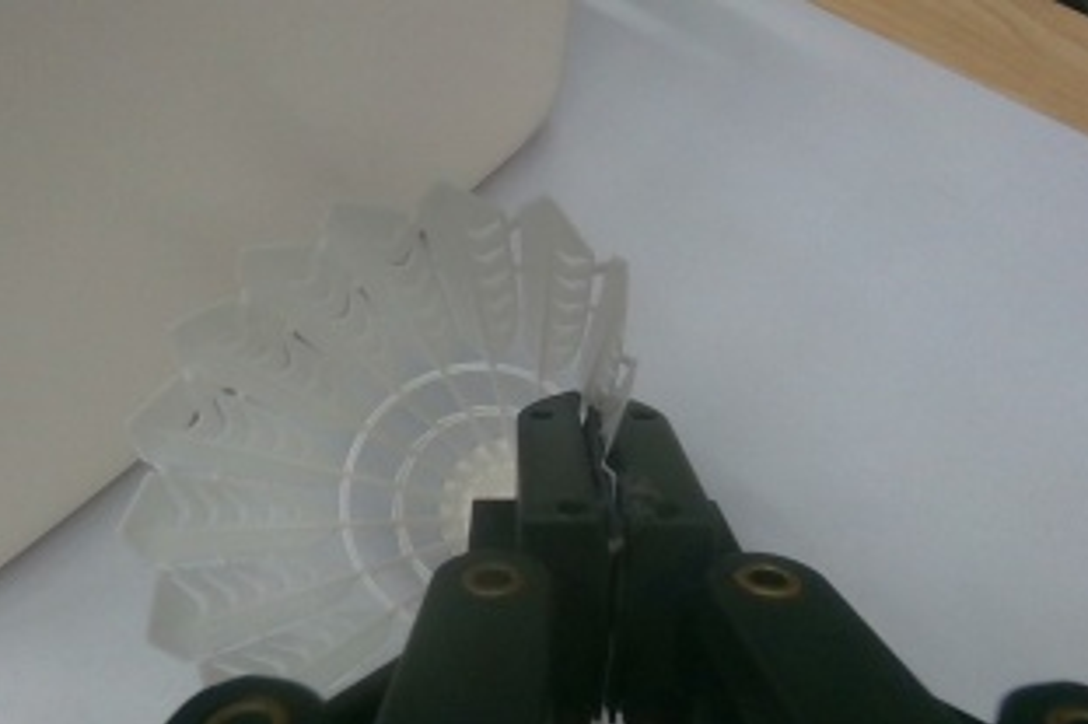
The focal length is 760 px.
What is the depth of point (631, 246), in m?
0.219
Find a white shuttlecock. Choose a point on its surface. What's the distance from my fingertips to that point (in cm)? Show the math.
Where the fingertips would meet: at (569, 463), depth ≈ 11.2 cm
White shuttlecock: at (323, 435), depth ≈ 15.0 cm
Forward = object depth − fingertip depth = 15.0 − 11.2 = 3.8 cm
Right of the fingertips ≈ -4.5 cm
Down from the fingertips ≈ -0.3 cm
Straight-line distance = √(forward² + right² + down²) = √(3.8² + (-4.5)² + (-0.3)²) = 5.9 cm
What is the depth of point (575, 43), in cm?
26.1
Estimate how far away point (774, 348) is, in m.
0.203
